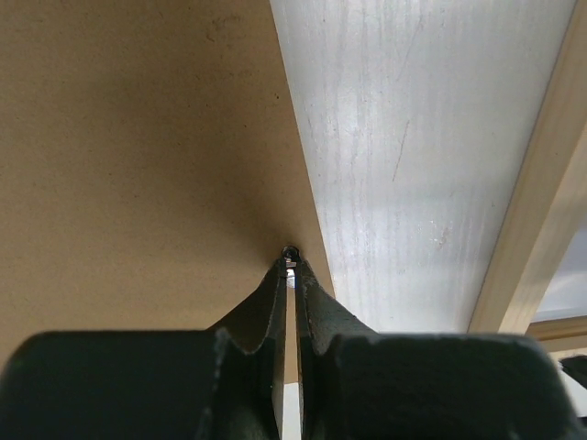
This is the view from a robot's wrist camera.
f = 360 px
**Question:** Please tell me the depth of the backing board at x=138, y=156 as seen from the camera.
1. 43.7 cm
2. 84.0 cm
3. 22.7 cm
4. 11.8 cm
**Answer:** 4

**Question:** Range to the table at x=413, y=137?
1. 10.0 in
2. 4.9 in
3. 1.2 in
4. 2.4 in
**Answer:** 2

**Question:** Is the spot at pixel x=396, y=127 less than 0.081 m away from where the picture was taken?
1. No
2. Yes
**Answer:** 1

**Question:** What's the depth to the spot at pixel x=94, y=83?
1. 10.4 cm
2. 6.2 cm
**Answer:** 1

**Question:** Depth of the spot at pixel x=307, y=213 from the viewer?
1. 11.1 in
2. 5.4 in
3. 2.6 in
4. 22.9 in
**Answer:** 2

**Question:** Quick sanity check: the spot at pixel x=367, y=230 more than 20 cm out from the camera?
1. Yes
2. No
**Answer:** 2

